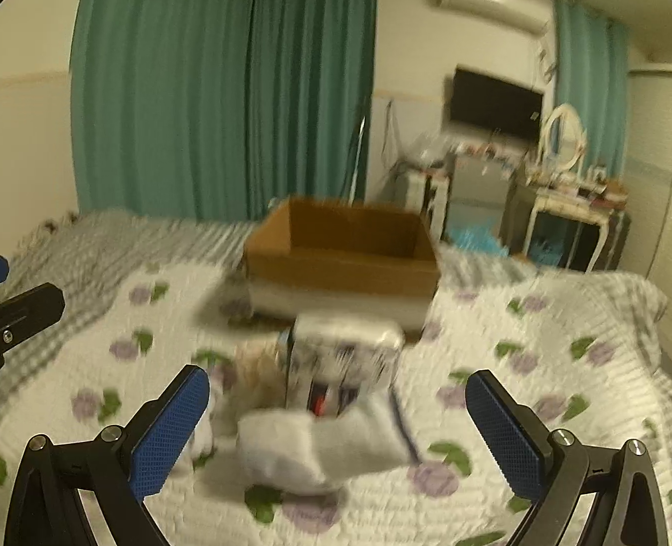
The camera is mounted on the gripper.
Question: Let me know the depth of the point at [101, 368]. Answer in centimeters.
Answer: 28.3 cm.

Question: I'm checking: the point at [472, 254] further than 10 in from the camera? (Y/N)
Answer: Y.

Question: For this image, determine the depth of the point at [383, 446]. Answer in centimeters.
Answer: 17.2 cm.

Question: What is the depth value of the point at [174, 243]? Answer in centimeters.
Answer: 56.0 cm.

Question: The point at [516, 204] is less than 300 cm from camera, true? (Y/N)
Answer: Y.

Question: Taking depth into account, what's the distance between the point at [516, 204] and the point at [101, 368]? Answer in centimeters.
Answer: 231.6 cm.

